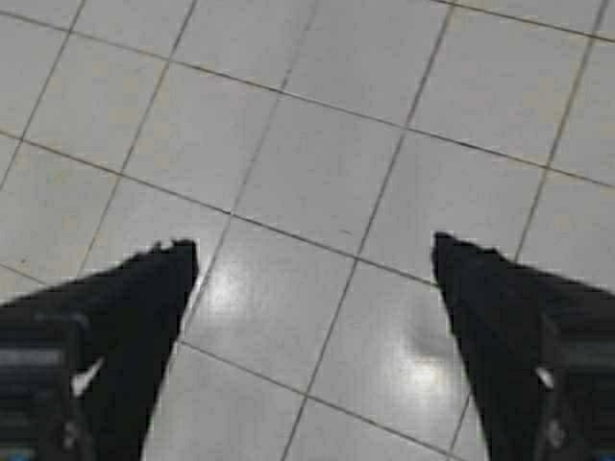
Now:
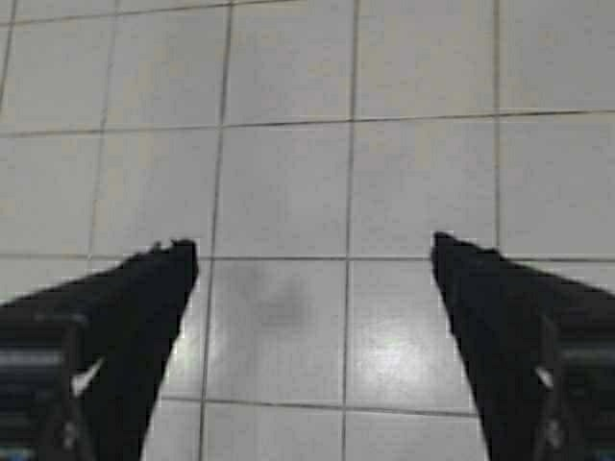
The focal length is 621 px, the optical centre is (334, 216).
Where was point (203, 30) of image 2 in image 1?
[415, 21]
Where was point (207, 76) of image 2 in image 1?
[405, 70]
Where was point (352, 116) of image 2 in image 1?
[547, 163]
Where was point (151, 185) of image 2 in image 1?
[315, 164]
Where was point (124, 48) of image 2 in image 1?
[327, 13]
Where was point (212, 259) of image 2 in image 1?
[357, 260]
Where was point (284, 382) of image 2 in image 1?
[395, 408]
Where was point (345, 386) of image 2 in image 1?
[456, 434]
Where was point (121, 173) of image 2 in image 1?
[288, 141]
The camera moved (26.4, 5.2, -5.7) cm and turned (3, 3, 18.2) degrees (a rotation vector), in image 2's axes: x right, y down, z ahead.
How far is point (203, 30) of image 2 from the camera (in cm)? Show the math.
Same point in image 1: (415, 21)
Lens distortion: small
Without the rotation = (415, 21) rotated by (-3, -3, -18.2) degrees = (323, 46)
Disparity in x = 323 - 203 = 120 px
Pixels from centre = 323 - 334 = -11 px
Depth = (focal length × move right - pixels from centre × move ahead) / disparity = (621 × 26.4 - (-11) × (-5.7)) / 120 = (16394.4 - 62.7) / 120 = 16331.7 / 120 = 136.1 cm
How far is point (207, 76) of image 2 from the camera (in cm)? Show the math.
Same point in image 1: (405, 70)
Lens distortion: small
Without the rotation = (405, 70) rotated by (-3, -3, -18.2) degrees = (329, 94)
Disparity in x = 329 - 207 = 122 px
Pixels from centre = 329 - 334 = -5 px
Depth = (focal length × move right - pixels from centre × move ahead) / disparity = (621 × 26.4 - (-5) × (-5.7)) / 122 = (16394.4 - 28.5) / 122 = 16365.9 / 122 = 134.1 cm
